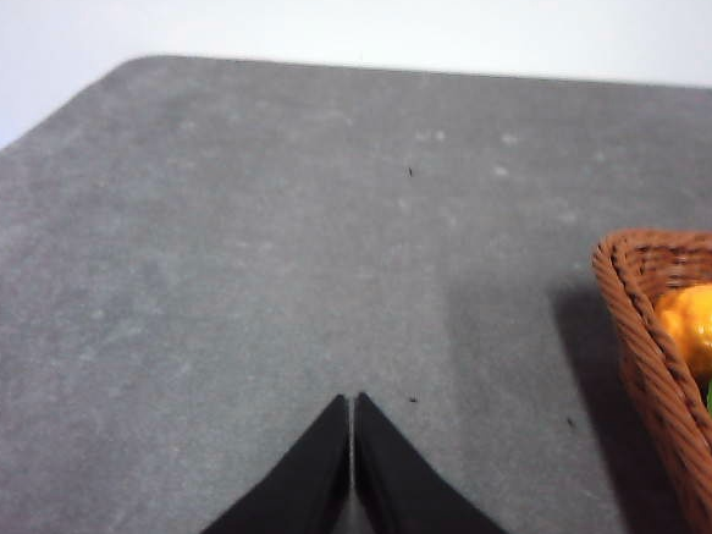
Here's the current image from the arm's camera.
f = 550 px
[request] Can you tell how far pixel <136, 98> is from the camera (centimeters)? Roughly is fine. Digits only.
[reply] 59
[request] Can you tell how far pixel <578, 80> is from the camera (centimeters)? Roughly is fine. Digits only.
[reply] 71
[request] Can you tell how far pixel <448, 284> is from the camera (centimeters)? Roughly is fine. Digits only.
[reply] 35
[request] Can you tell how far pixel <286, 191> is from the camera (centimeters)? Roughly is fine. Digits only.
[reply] 44
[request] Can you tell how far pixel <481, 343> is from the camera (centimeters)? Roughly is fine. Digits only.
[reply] 31
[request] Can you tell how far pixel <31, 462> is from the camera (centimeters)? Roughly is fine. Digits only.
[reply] 24
